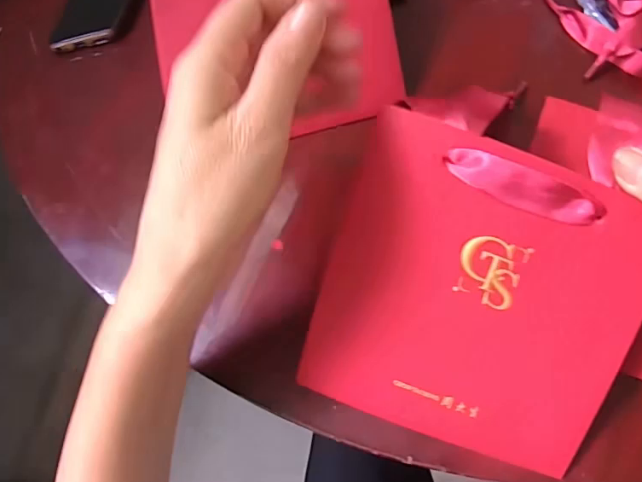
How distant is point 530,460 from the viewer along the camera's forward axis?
0.723 feet

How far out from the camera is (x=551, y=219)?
0.197 meters

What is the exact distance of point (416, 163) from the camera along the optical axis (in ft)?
0.705

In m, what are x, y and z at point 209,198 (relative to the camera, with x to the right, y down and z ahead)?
(-0.037, -0.014, 0.172)

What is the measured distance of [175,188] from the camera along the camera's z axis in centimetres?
17.5

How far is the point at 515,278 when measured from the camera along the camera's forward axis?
0.210 meters

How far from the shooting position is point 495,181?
0.200 metres

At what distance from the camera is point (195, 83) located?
0.178m

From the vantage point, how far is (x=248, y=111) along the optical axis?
6.91 inches

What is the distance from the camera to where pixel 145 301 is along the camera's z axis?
186 mm

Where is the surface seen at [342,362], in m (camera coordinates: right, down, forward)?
(0.009, 0.057, 0.245)

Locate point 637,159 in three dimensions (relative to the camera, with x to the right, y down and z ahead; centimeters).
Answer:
(12.3, -3.5, 18.0)
